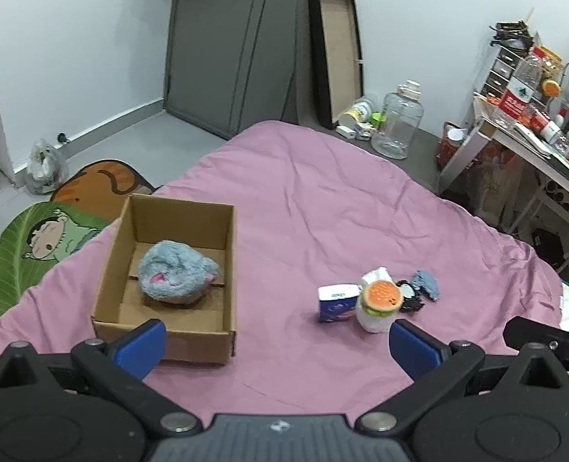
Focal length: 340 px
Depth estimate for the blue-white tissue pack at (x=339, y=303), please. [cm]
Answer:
about 42.4 cm
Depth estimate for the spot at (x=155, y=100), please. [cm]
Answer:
about 163.1 cm
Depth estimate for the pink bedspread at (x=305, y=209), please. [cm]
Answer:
about 62.4 cm
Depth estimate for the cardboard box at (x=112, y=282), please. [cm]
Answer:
about 37.0 cm
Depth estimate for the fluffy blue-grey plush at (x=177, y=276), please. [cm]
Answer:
about 40.2 cm
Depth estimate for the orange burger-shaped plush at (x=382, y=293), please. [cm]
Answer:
about 41.9 cm
